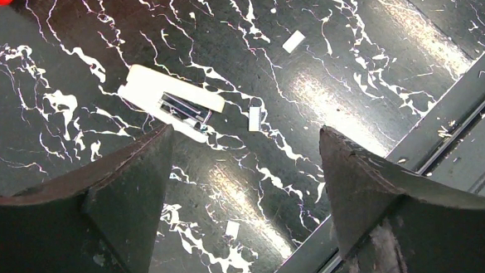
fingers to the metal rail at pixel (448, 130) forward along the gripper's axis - 11.7 centimeters.
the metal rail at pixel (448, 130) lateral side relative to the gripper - Right.
